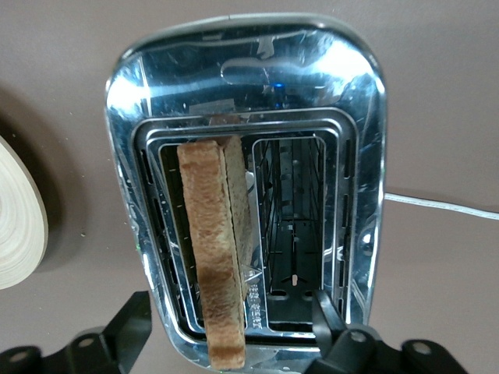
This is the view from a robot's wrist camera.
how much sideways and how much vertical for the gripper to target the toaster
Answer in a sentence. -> Move 0.029m right and 0.111m up to align with the toaster.
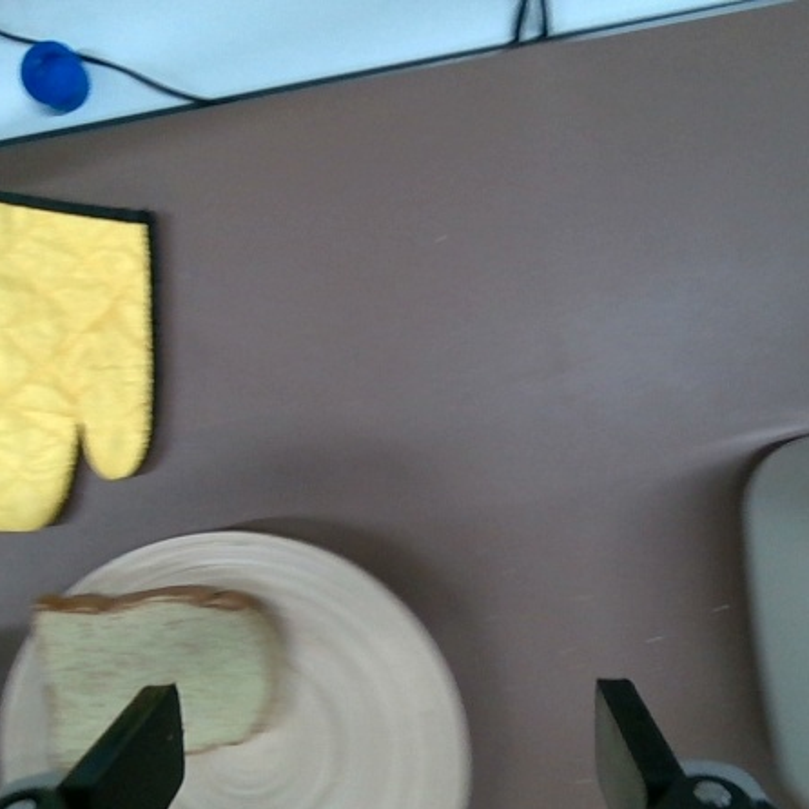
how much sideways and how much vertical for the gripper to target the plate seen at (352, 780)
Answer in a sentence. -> Move 0.043m left and 0.204m down to align with the plate.
